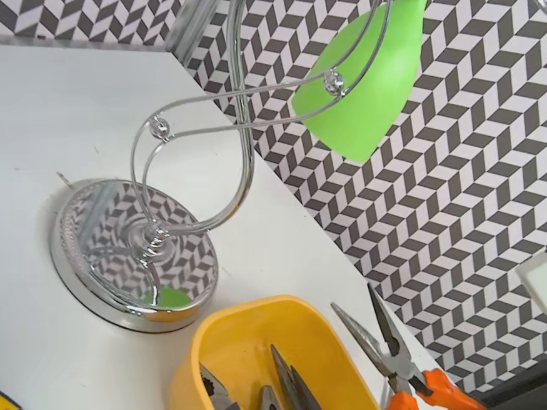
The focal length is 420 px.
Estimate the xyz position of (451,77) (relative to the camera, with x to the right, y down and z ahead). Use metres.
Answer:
(0.240, -0.156, 0.576)

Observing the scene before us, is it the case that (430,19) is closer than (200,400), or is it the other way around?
(200,400)

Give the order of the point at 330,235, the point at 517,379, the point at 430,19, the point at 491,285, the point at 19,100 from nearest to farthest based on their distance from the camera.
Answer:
the point at 517,379 < the point at 19,100 < the point at 430,19 < the point at 491,285 < the point at 330,235

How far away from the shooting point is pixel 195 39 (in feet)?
2.333

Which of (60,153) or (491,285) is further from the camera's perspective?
(491,285)

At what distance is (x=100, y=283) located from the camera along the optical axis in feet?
1.086

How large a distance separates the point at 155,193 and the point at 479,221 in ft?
1.501

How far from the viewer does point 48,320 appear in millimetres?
306

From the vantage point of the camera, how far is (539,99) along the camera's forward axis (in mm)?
540

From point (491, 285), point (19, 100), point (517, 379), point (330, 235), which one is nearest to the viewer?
point (517, 379)

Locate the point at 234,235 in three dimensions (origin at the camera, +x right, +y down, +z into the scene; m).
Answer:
(-0.044, 0.038, 0.499)

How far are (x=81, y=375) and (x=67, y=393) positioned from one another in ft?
0.049

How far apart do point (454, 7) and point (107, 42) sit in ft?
1.502

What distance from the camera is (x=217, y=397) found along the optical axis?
30.0 centimetres

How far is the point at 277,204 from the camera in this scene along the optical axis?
59.9 cm

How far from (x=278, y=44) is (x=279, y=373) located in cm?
47.5

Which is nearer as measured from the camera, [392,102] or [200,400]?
[200,400]

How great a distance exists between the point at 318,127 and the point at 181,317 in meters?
0.193

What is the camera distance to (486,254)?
0.616 metres

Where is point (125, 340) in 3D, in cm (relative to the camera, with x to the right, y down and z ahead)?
(-11.8, 10.5, 33.2)

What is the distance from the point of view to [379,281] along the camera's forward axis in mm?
697

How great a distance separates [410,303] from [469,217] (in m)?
0.165

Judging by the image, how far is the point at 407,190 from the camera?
64.2 cm
